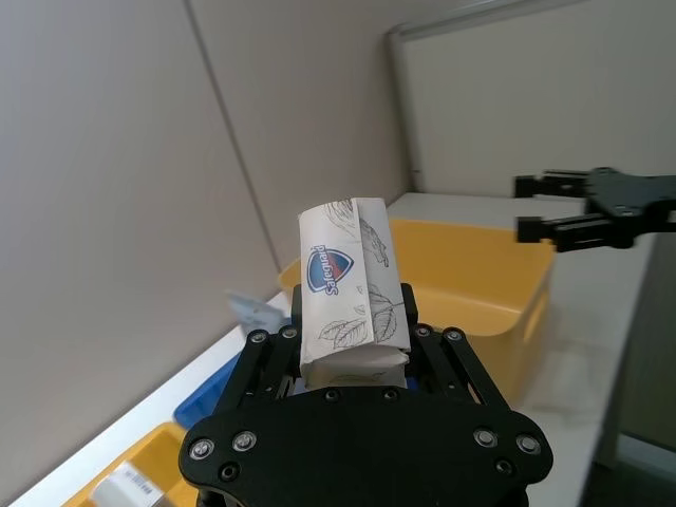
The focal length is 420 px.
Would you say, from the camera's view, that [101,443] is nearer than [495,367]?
No

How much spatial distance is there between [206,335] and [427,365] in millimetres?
513

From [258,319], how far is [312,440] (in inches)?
11.01

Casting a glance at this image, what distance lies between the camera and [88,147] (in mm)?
423

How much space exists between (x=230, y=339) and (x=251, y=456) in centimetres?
54.8

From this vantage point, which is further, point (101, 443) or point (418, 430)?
point (101, 443)

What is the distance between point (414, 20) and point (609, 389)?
0.731 metres

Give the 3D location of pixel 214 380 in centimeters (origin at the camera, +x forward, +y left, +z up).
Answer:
(45.7, 13.5, -13.9)

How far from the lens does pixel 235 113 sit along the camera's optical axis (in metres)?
0.567

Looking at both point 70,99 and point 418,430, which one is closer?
point 418,430

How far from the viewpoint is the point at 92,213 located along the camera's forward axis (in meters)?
0.437

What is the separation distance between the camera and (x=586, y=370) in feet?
1.553

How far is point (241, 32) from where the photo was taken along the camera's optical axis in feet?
1.801

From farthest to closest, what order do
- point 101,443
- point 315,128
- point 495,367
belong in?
point 315,128 > point 101,443 > point 495,367

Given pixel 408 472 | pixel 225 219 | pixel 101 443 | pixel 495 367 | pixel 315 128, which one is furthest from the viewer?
pixel 315 128

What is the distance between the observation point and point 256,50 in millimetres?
576

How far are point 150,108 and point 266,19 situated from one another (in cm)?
22.9

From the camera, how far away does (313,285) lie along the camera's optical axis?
0.149 metres

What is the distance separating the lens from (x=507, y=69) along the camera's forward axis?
78.6 cm

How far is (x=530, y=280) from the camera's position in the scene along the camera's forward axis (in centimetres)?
50.8

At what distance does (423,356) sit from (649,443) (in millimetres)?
1186

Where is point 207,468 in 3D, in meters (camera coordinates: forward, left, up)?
(0.097, 0.031, -0.051)

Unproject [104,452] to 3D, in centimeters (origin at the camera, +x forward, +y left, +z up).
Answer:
(46.4, 26.3, -22.4)
